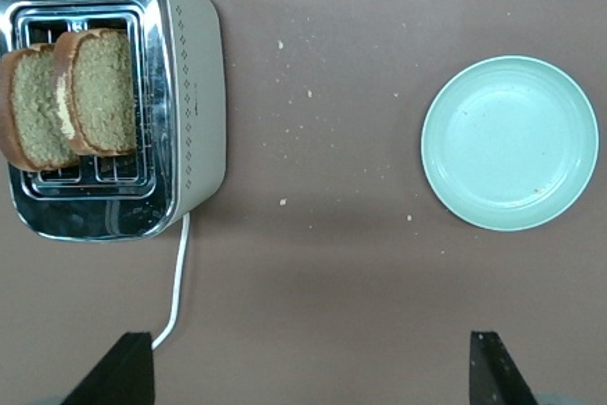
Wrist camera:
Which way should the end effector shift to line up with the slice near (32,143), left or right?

left

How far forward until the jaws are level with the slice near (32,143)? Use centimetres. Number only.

27

